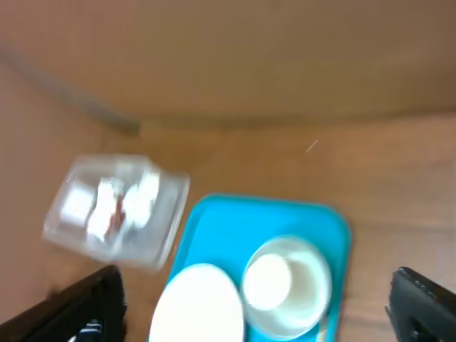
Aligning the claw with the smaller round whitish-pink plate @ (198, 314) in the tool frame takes 3.6 inches to the left and 13.3 inches down.
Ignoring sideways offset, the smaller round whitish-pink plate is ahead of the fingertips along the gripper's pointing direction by 10.7 inches.
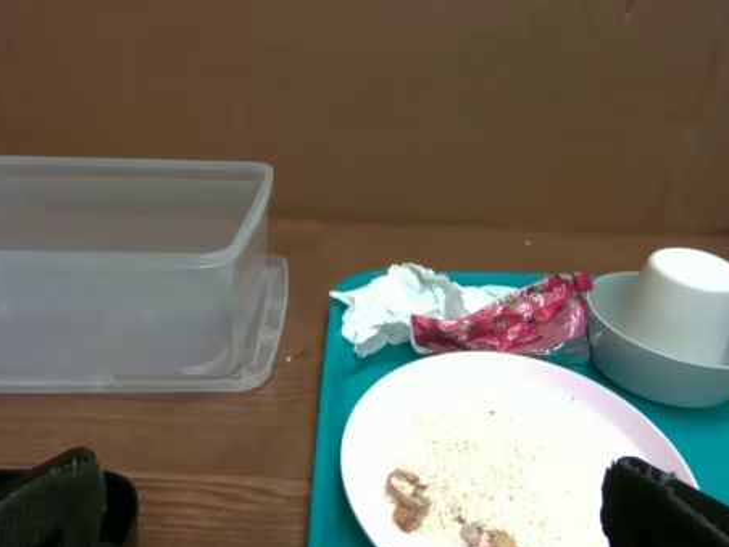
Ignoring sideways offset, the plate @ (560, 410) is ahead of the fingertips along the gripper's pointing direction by 7.6 inches.
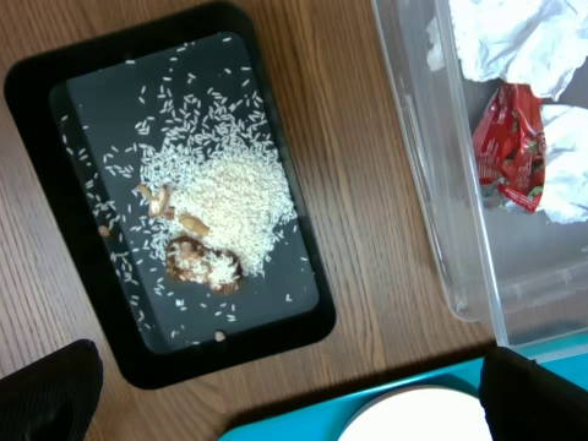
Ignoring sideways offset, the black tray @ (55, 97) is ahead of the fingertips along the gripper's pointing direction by 10.0 inches.
